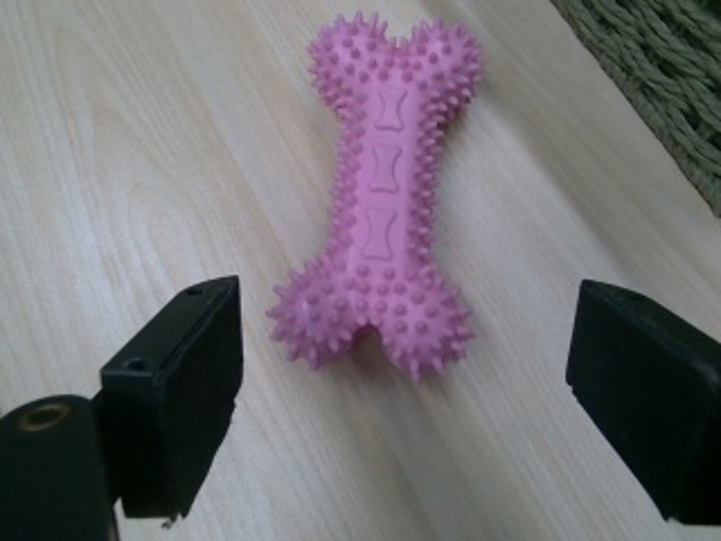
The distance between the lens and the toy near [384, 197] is 0.145 m.
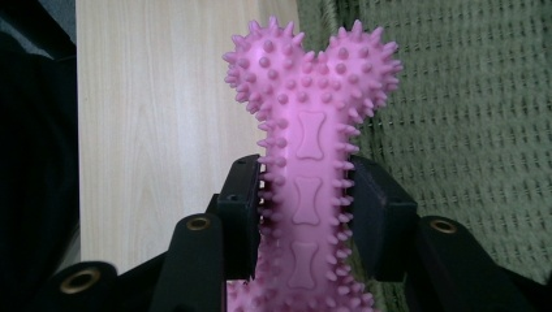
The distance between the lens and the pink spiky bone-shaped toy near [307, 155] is 0.079 m.
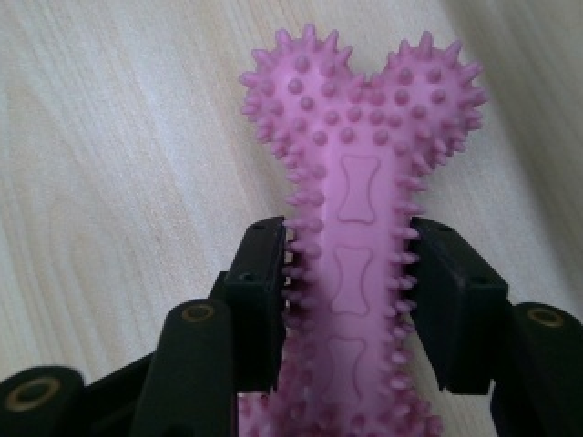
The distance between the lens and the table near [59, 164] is 0.126 m.
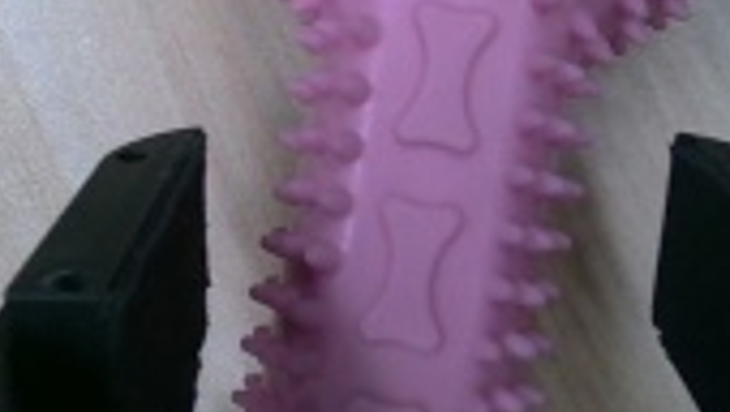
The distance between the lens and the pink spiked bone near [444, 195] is 0.099 m.
